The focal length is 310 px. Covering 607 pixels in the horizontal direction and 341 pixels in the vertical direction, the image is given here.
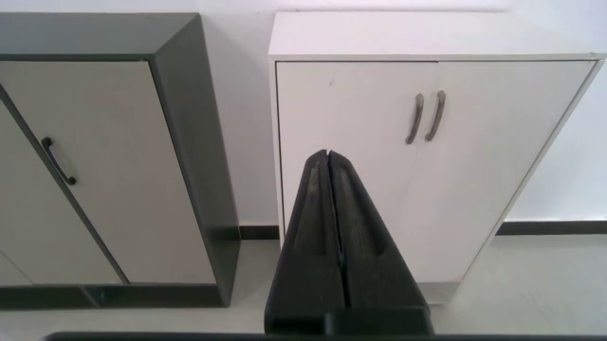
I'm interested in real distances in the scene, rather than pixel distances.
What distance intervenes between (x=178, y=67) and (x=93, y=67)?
130 millimetres

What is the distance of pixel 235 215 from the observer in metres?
1.071

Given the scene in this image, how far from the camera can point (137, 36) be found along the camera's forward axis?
53.3 centimetres

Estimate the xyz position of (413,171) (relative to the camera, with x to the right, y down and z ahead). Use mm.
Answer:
(218, -7, 609)

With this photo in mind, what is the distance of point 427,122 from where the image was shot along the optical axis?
539 mm

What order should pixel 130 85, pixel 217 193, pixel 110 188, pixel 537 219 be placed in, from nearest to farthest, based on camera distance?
pixel 130 85, pixel 110 188, pixel 217 193, pixel 537 219

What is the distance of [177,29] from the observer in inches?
22.28

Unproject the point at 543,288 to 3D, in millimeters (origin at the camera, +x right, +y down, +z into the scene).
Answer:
(787, 365, 1012)

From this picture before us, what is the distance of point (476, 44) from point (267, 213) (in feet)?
2.603

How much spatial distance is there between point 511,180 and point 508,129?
0.425 feet

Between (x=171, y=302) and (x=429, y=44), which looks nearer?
(x=429, y=44)

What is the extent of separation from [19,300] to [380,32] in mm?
1222

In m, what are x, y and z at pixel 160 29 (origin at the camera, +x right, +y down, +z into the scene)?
(-0.250, -0.262, 0.567)

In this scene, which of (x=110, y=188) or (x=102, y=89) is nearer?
(x=102, y=89)

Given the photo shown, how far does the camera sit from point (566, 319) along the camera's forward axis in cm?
95.0

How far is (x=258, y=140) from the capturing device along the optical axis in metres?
0.899

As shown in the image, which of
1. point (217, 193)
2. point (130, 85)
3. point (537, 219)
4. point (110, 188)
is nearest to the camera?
point (130, 85)

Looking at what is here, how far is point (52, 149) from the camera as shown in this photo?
1.878 ft

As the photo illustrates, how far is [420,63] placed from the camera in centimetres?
47.4

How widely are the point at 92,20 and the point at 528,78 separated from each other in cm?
80.1

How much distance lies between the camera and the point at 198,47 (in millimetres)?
673

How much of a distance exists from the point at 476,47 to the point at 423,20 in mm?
177

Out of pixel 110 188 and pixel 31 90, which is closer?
pixel 31 90
